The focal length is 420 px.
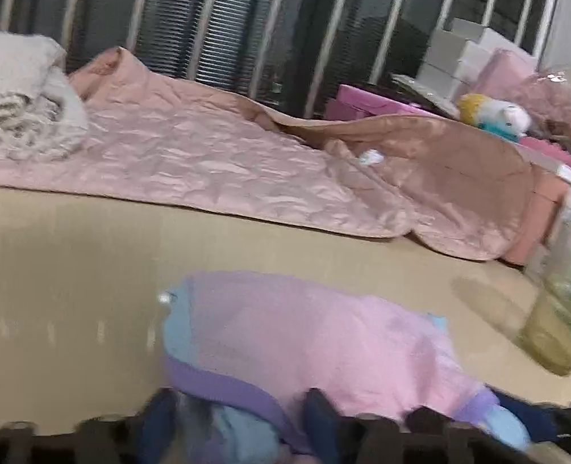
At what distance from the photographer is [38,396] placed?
0.141 meters

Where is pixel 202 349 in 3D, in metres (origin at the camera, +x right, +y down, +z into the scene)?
(-0.029, 0.041, 0.143)

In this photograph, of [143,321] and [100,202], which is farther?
[100,202]

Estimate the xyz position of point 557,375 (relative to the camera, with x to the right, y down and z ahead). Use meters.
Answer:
(0.225, 0.105, 0.279)

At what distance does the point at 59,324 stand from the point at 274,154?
46.1 cm

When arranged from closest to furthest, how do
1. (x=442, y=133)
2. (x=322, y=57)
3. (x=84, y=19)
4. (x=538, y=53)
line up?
(x=442, y=133)
(x=84, y=19)
(x=322, y=57)
(x=538, y=53)

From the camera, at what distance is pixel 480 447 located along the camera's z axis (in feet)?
0.260

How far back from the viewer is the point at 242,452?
0.113 meters

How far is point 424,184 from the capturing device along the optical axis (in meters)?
0.608

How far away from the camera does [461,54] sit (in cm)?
76.4

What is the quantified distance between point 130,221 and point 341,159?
384 millimetres

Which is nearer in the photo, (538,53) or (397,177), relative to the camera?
(397,177)

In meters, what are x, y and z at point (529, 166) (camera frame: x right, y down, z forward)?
(0.292, -0.088, 0.447)

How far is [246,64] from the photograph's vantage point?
34.09 inches

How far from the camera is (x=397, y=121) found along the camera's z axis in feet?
2.123

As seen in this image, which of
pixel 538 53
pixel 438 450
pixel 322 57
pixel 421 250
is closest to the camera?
pixel 438 450

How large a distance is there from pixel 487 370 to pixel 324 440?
203 mm

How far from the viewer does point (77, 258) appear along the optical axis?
0.242 metres

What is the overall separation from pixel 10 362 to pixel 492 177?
537mm

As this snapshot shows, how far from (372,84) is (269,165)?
1.662 ft

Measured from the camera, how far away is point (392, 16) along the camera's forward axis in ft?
2.805

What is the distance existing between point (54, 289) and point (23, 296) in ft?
0.062

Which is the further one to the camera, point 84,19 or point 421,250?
point 84,19
